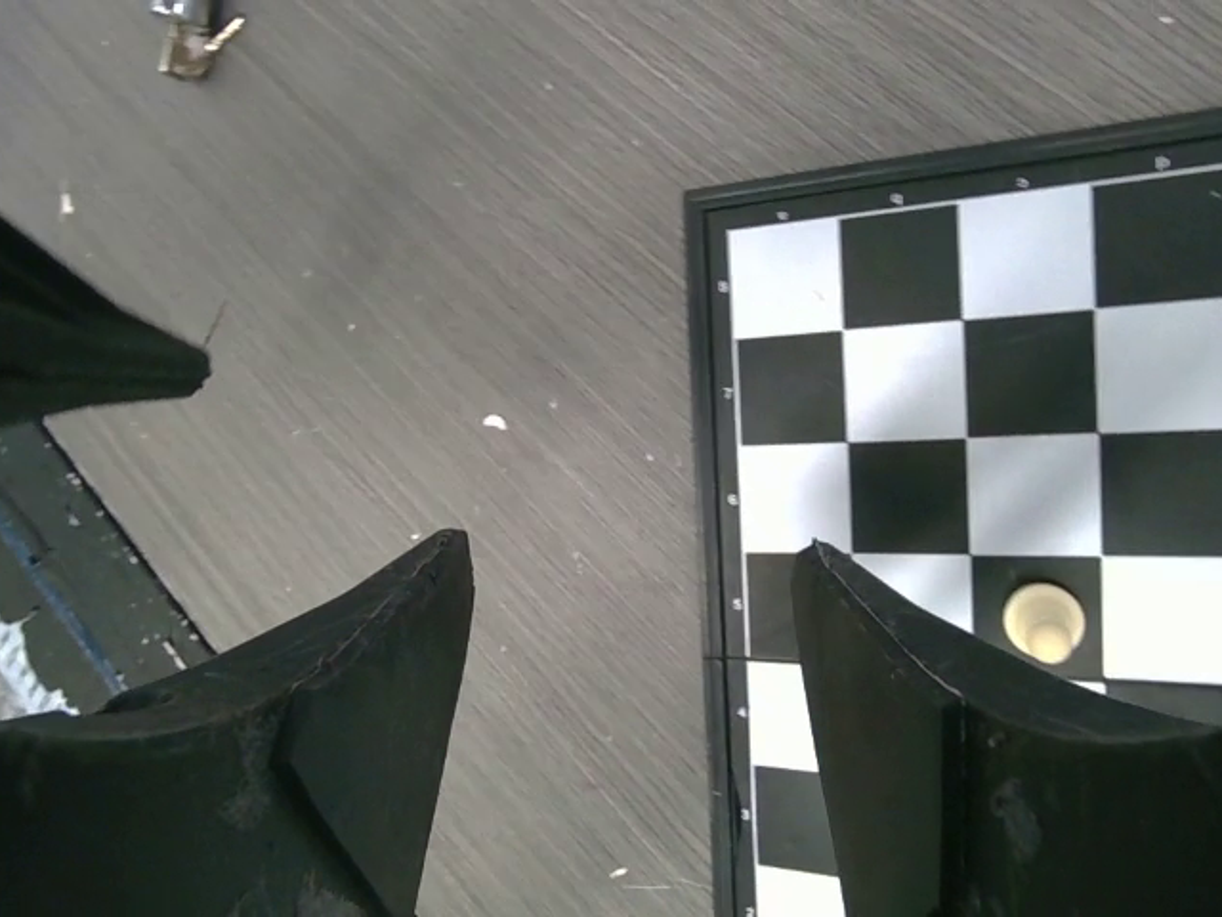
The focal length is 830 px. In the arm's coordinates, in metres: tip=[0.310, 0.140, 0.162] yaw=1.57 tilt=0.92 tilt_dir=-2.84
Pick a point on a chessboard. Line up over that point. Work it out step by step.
Chessboard: at (1074, 352)
Where the gripper would land: (781, 506)
Gap right in the picture ≈ 0.086 m
Gap up in the picture ≈ 0.047 m
Picture right, in the arm's axes = (cos(yaw), sin(yaw)) = (cos(1.57), sin(1.57)) = (0.001, 1.000)
Picture up, in the arm's axes = (-sin(yaw), cos(yaw)) = (-1.000, 0.001)
Move = gap right × picture right + gap up × picture up = 0.086 × (0.001, 1.000) + 0.047 × (-1.000, 0.001) = (-0.047, 0.086) m
Goal = tip + move = (0.310, 0.140) + (-0.047, 0.086) = (0.263, 0.226) m
Distance to move = √((-0.047)² + 0.086²) = 0.098 m
Already lined up (within 0.02 m)? 0.098 ≥ 0.02, so no
